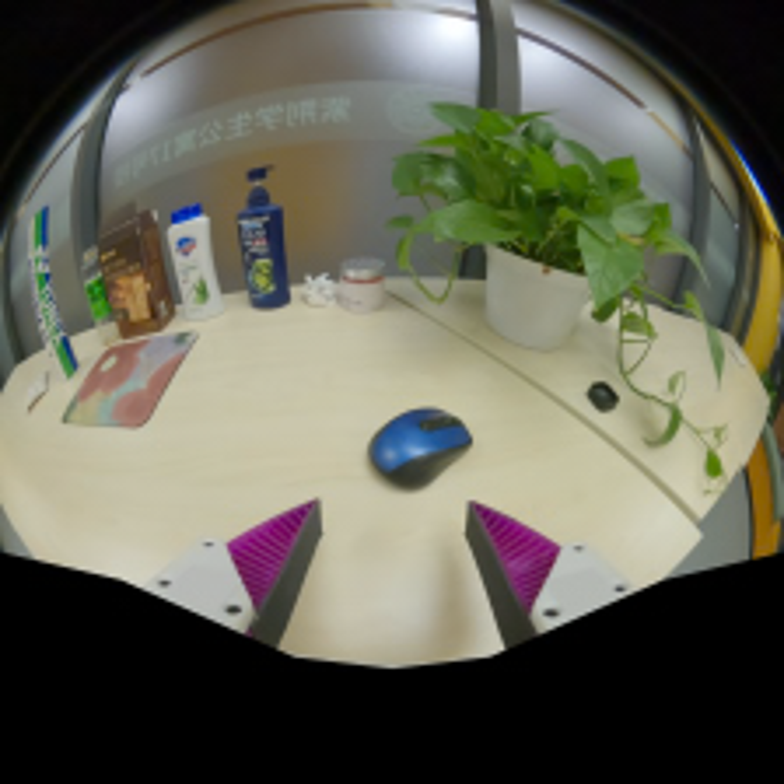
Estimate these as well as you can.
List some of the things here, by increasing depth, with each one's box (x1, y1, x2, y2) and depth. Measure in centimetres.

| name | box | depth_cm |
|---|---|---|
| blue computer mouse | [368, 410, 472, 490] | 23.4 |
| potted green plant | [388, 102, 728, 480] | 26.6 |
| small black object | [588, 382, 620, 413] | 32.0 |
| white bottle | [168, 203, 224, 318] | 36.2 |
| dark blue pump bottle | [238, 164, 290, 308] | 36.9 |
| pink jar | [336, 259, 385, 315] | 43.0 |
| crumpled white tissue | [304, 273, 336, 308] | 46.9 |

